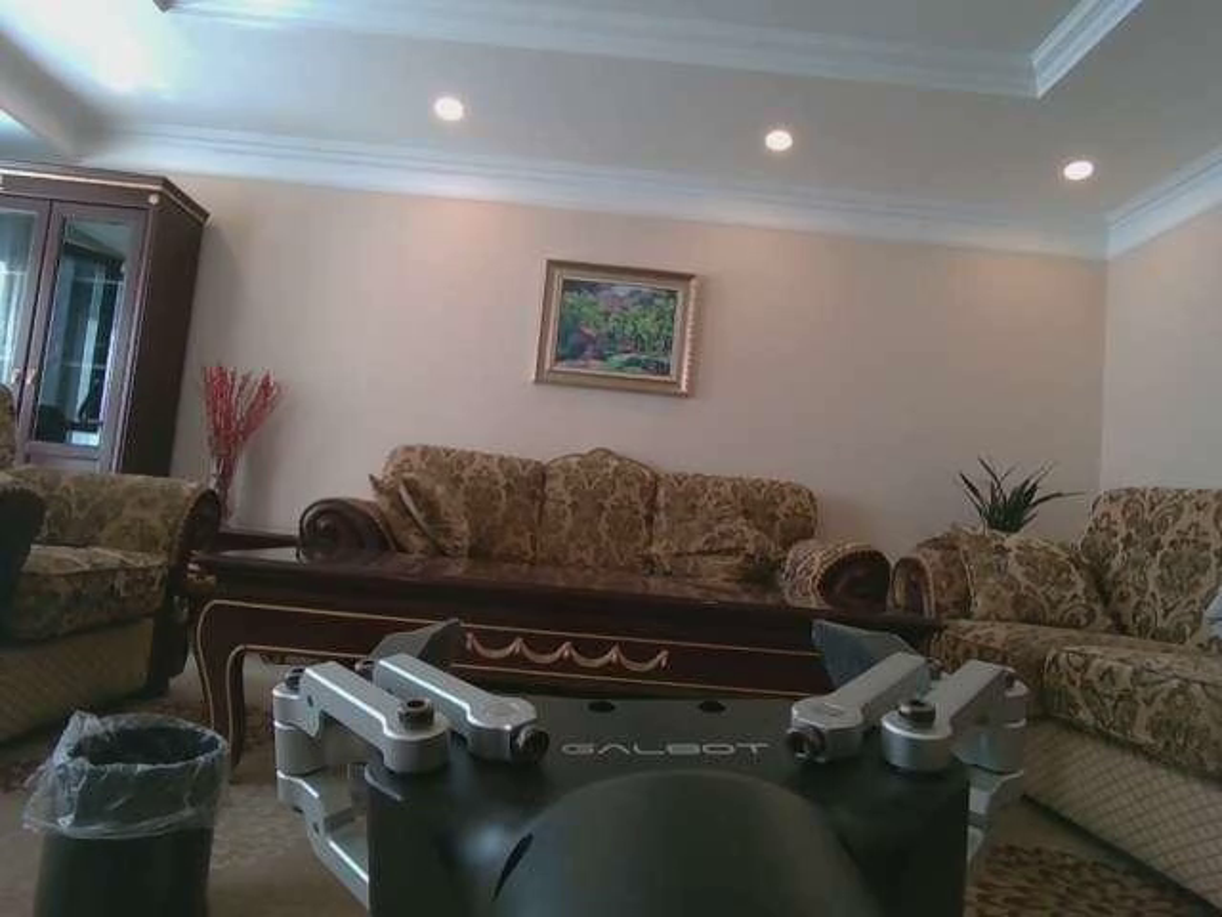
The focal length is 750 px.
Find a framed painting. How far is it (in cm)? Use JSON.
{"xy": [615, 325], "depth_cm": 375.9}
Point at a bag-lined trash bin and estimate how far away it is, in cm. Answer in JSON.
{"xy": [126, 812], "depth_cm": 98.8}
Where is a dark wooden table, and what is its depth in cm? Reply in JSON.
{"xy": [518, 619], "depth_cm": 163.8}
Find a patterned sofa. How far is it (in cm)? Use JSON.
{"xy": [594, 512], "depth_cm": 337.9}
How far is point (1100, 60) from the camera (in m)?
2.670
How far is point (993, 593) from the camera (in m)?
2.297
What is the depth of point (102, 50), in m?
3.162
